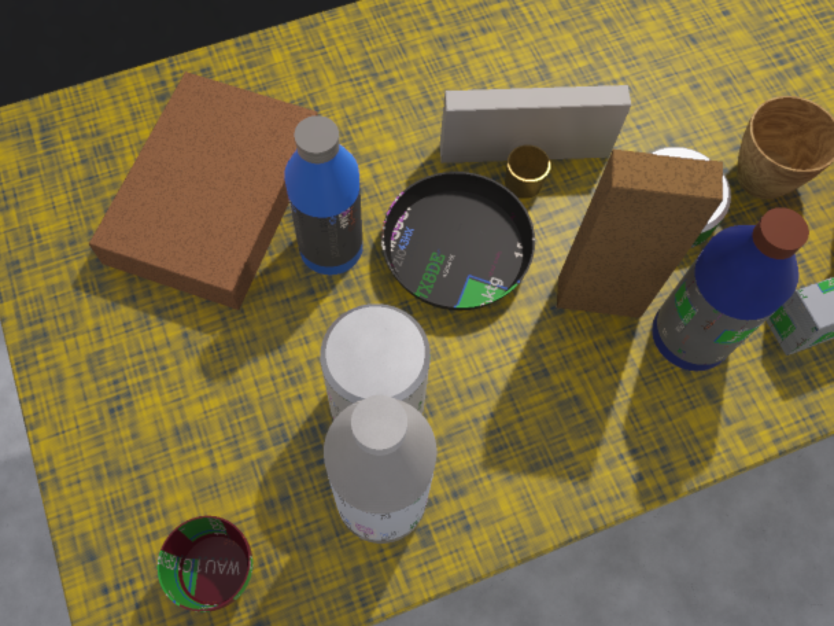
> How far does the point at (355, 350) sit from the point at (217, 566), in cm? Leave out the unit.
19.2
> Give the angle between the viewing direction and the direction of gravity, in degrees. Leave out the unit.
24
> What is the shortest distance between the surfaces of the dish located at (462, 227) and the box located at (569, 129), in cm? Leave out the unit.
2.5
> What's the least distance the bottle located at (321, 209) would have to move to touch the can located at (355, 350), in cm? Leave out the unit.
7.9
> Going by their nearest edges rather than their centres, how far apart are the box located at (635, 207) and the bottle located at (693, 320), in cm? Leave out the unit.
1.0
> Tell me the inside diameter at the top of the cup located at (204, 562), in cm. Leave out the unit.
6.0
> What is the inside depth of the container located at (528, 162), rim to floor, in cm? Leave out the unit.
2.8
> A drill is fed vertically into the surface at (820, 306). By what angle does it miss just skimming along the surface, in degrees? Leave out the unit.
90
